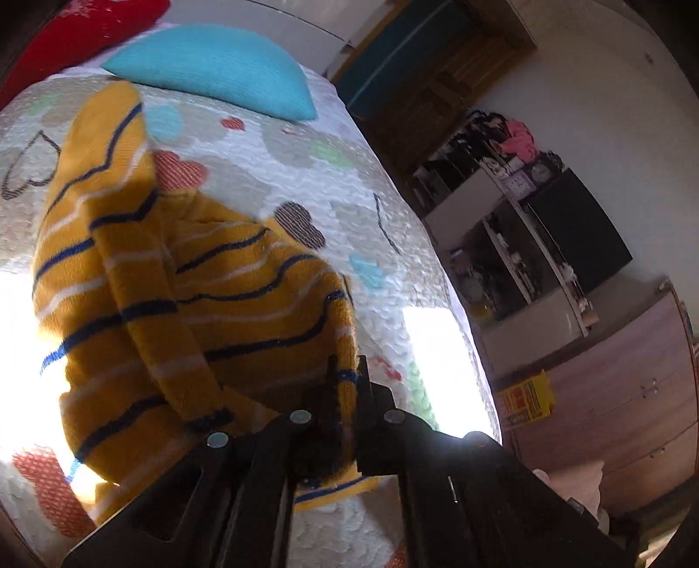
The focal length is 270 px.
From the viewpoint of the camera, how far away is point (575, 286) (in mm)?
1132

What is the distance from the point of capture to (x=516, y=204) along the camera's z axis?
1256 millimetres

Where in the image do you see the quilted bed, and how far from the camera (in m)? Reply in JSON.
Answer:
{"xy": [393, 244], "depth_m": 0.411}

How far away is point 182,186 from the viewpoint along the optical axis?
0.24 metres

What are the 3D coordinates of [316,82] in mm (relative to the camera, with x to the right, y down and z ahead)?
(-118, -800, 792)

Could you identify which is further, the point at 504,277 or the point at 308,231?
the point at 504,277

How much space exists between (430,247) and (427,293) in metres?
0.10

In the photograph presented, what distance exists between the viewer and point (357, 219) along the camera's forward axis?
1.275ft

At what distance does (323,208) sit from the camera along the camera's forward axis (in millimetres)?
361

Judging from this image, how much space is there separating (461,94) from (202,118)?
2.54m

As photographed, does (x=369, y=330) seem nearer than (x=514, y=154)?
Yes

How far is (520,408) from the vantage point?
3.607 feet

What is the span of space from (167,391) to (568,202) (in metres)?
1.96

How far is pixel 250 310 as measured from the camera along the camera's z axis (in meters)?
0.19

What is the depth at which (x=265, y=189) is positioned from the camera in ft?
1.03

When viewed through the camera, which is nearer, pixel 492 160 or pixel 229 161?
pixel 229 161

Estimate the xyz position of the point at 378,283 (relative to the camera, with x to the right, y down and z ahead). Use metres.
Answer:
(0.040, -0.011, 0.342)

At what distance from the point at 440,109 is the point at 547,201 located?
1409 mm
